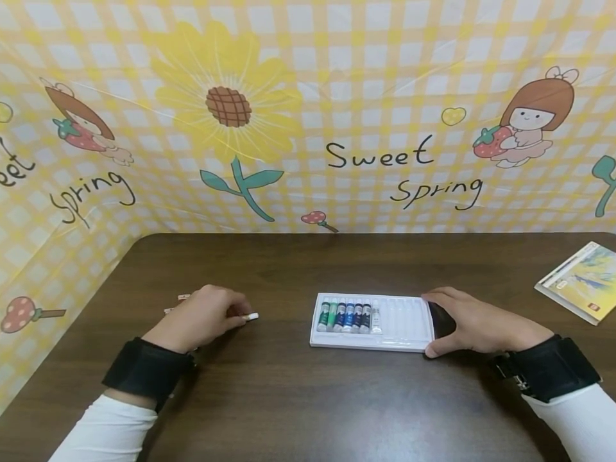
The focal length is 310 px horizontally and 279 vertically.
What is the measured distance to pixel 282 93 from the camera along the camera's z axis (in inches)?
15.28

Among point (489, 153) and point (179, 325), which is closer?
point (179, 325)

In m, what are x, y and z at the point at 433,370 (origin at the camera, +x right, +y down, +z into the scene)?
(0.171, 0.212, 0.411)

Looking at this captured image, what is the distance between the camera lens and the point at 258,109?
0.410 metres

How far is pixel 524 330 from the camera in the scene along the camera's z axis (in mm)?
328

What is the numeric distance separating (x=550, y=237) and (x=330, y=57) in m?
0.579

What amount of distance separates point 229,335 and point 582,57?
63.0 centimetres

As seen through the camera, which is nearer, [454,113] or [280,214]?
[454,113]

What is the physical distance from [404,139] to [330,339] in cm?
33.6

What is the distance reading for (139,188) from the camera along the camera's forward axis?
0.601 metres

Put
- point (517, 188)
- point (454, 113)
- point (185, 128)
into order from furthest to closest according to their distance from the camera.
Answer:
point (517, 188) > point (185, 128) > point (454, 113)

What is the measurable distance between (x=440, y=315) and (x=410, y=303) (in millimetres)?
50

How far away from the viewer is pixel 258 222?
63.1cm

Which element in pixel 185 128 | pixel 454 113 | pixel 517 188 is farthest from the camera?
pixel 517 188

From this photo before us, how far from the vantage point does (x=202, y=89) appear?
39.8 centimetres

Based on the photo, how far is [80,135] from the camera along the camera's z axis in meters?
0.523

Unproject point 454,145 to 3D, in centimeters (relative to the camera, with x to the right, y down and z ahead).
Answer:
(21.4, -13.9, 43.8)

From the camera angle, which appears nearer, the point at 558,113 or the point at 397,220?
the point at 558,113

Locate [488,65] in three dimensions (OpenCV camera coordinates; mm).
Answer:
(212, -218, 349)

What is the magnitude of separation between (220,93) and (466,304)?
0.435m

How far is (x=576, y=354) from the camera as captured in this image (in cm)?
30.8

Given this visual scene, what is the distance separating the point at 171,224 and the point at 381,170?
1.497ft

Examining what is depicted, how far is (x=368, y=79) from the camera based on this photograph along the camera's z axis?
364 mm
